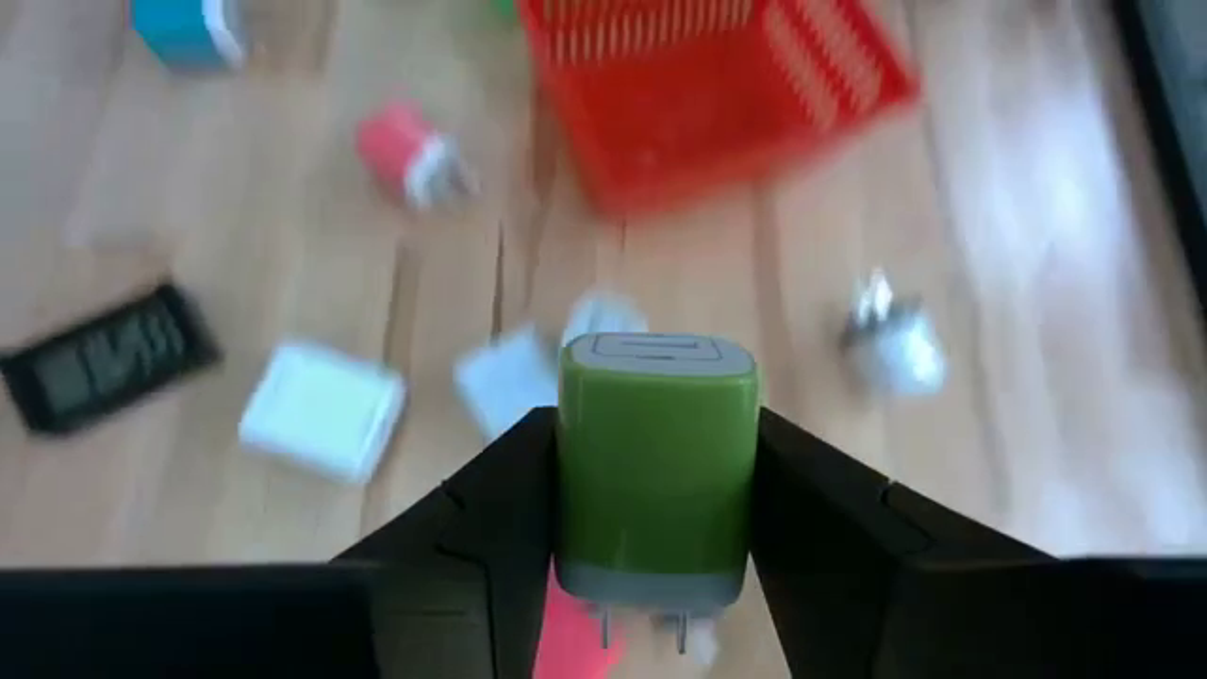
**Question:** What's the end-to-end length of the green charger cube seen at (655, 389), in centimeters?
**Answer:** Maybe 4.2 cm.

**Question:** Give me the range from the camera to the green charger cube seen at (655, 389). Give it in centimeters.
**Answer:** It's about 8.7 cm away.

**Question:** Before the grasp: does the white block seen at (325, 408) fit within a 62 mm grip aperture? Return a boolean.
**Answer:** true

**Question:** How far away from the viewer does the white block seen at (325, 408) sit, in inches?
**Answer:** It's 8.8 in away.

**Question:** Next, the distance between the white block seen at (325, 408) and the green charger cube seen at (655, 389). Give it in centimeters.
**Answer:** Roughly 17.7 cm.

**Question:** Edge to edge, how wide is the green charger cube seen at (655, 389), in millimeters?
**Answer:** Looks like 28 mm.

